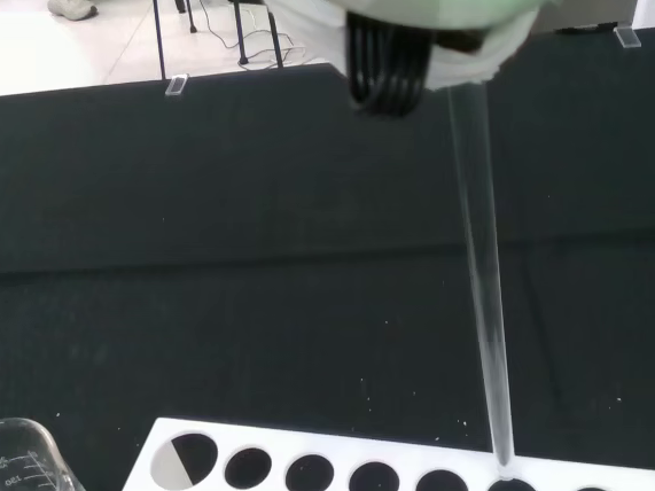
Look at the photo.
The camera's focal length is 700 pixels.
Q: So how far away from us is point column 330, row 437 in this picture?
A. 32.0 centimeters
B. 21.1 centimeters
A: A
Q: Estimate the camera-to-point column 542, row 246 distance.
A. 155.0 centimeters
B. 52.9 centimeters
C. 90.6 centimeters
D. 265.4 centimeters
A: B
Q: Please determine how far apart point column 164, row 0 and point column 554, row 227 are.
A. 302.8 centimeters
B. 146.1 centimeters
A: A
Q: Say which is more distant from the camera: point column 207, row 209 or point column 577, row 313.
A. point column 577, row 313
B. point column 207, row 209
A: B
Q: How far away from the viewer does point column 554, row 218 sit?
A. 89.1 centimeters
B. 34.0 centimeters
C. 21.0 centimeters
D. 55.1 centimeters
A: D
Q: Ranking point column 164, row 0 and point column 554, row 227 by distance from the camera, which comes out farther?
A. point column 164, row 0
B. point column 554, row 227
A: A
